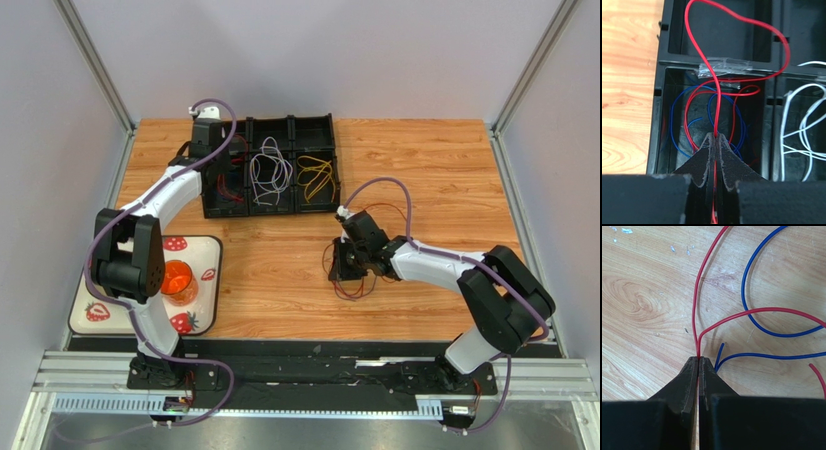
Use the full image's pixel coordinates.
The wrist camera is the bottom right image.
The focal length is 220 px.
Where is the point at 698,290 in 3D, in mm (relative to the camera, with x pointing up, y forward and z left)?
(31, 139, 10)

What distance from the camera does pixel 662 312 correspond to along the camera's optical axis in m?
0.157

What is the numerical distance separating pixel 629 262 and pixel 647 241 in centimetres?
2.2

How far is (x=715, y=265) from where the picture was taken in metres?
0.129

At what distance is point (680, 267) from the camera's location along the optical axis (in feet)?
0.453

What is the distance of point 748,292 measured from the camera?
12.8cm

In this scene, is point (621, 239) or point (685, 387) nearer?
point (685, 387)

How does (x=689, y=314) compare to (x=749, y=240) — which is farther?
(x=689, y=314)

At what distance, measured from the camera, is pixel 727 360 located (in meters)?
0.152

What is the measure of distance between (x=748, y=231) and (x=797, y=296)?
4.4 cm

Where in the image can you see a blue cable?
(744, 296)

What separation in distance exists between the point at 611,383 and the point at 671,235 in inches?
6.25

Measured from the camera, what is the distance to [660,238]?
5.33 inches

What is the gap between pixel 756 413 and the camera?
3.3 centimetres

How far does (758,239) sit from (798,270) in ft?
0.086

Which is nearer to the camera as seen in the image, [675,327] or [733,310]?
[733,310]

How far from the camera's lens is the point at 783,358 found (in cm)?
13.5

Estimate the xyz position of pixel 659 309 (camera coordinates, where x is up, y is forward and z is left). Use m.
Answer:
(0.021, 0.157, 0.040)
